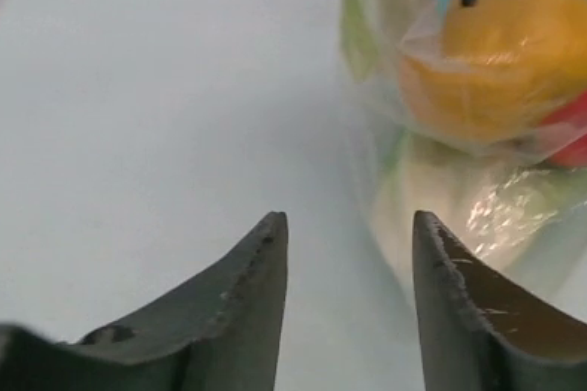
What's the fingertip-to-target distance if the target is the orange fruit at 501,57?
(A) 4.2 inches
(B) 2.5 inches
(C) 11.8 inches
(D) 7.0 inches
A
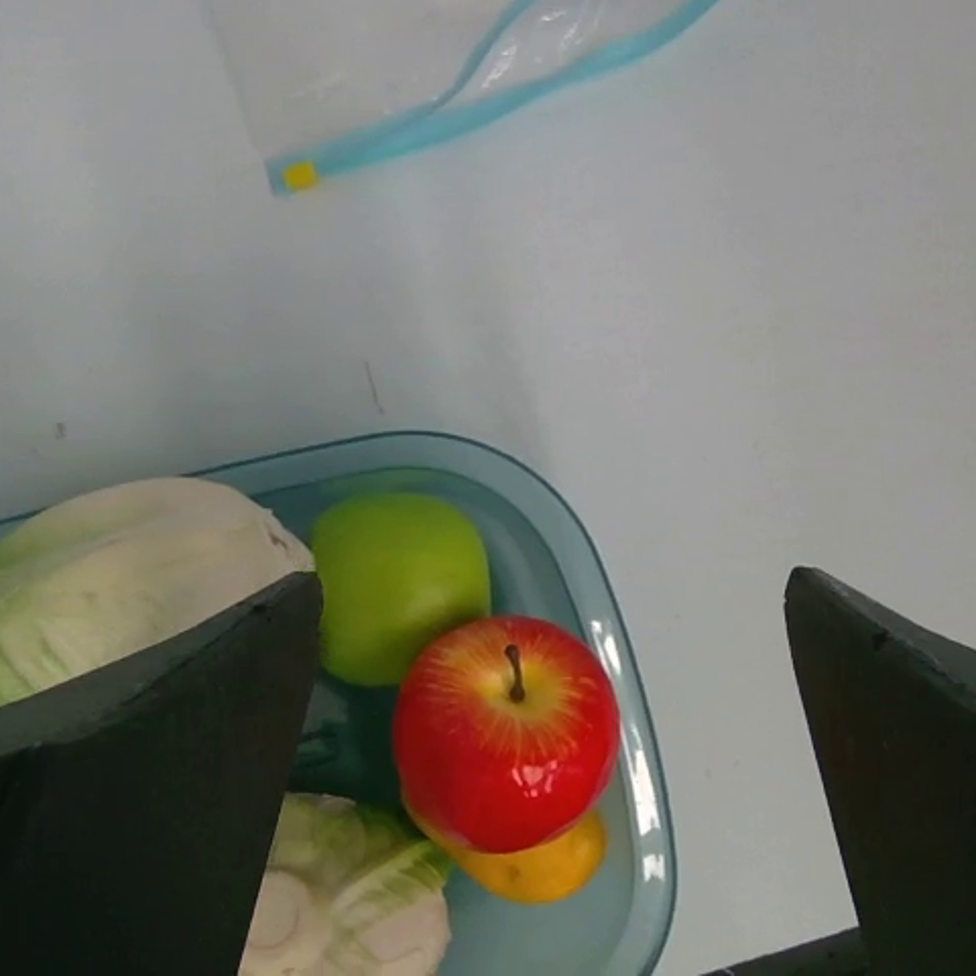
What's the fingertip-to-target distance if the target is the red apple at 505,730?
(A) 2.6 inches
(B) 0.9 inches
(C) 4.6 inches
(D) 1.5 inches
C
